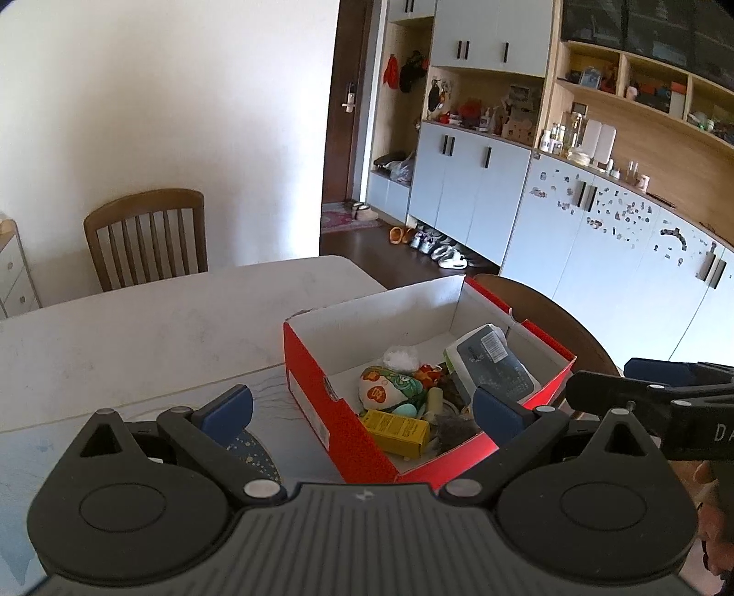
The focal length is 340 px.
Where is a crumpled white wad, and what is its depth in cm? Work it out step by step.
Pixel: (402, 358)
Edges: (381, 358), (419, 361)
Size in the image = sqrt((419 - 381)^2 + (361 - 358)^2) = 38 px
Actual size: about 4.9 cm
Depth = focal length * actual size / size in the image = 340 * 4.9 / 38 = 43.8 cm
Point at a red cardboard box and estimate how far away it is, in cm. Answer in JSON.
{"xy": [317, 394], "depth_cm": 32.8}
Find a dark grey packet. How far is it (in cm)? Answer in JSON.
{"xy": [493, 362], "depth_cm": 35.8}
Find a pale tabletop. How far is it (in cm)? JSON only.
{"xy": [138, 330], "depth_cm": 46.2}
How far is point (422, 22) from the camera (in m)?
2.067
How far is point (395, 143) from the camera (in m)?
3.002
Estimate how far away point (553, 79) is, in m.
1.413
